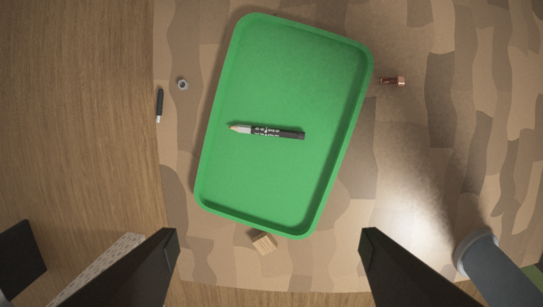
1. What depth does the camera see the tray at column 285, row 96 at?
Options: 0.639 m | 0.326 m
0.326 m
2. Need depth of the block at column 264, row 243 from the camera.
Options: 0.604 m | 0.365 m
0.365 m
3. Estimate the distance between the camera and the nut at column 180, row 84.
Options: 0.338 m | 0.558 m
0.338 m
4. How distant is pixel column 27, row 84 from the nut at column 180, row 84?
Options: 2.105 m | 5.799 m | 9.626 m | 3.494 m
2.105 m
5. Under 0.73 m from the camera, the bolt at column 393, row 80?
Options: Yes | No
Yes
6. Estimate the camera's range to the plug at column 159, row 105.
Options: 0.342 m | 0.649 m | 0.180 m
0.342 m
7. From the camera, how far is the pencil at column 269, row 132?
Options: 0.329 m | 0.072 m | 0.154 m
0.329 m
